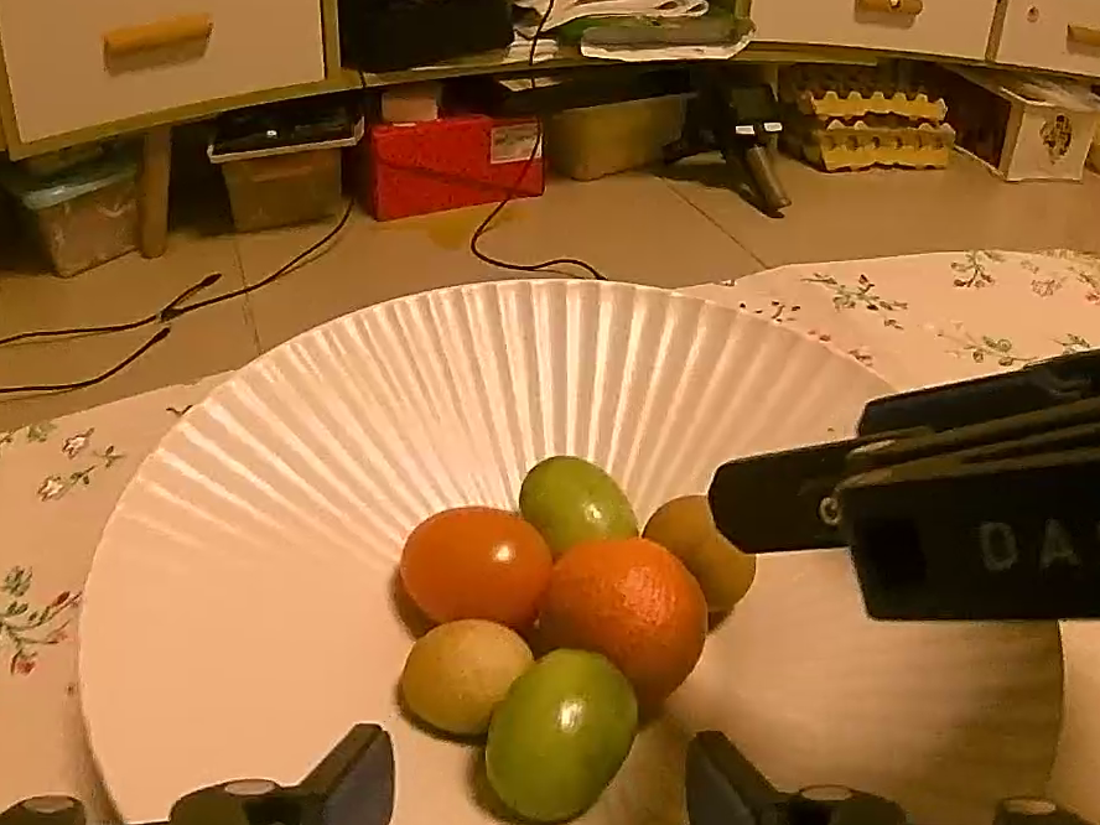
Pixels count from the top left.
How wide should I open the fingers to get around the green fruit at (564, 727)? Approximately 2.6 cm.
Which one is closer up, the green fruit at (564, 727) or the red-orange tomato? The green fruit.
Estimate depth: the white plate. Approximately 19.3 cm.
